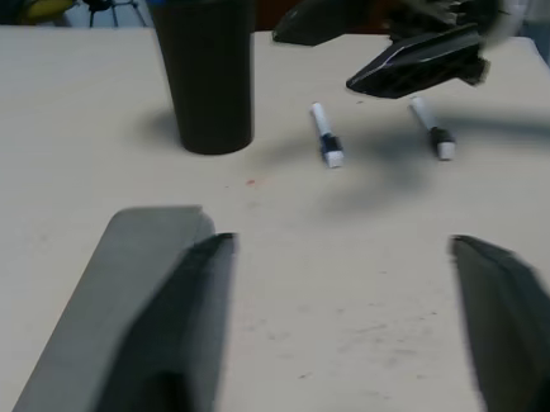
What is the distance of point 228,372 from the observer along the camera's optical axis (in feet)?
0.704

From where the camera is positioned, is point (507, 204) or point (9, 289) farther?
point (507, 204)

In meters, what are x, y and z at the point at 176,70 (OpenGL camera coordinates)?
(-0.069, 0.096, -0.353)

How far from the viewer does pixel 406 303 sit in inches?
9.49

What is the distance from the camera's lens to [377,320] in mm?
234

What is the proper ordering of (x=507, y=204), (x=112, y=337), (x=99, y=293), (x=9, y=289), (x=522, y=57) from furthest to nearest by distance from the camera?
1. (x=522, y=57)
2. (x=507, y=204)
3. (x=9, y=289)
4. (x=99, y=293)
5. (x=112, y=337)

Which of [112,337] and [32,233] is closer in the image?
[112,337]

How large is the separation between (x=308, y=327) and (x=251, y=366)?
3.4cm

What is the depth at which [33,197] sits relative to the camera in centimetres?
35.1

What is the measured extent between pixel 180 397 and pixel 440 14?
0.278m

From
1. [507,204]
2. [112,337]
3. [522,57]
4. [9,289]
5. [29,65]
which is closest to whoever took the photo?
[112,337]

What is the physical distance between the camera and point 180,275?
0.098m

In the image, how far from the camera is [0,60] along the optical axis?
0.652 meters

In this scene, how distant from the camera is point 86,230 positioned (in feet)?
1.026

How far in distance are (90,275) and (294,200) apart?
140 mm

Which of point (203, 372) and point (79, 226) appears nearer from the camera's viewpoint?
point (203, 372)

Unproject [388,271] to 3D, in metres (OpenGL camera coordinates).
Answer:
(0.060, -0.035, -0.262)

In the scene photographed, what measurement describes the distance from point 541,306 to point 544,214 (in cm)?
24.1

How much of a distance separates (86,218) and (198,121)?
0.352 ft

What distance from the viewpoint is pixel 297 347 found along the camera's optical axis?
0.730ft

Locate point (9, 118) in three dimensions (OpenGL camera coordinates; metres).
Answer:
(-0.250, 0.082, -0.476)

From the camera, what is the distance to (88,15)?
2.194 m
